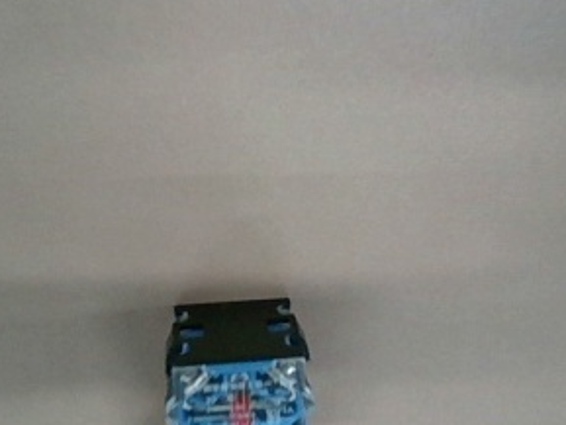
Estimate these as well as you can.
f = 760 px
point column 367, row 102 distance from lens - 19.1 centimetres
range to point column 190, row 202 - 19.7 centimetres
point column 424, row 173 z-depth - 20.2 centimetres
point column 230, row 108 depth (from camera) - 18.8 centimetres
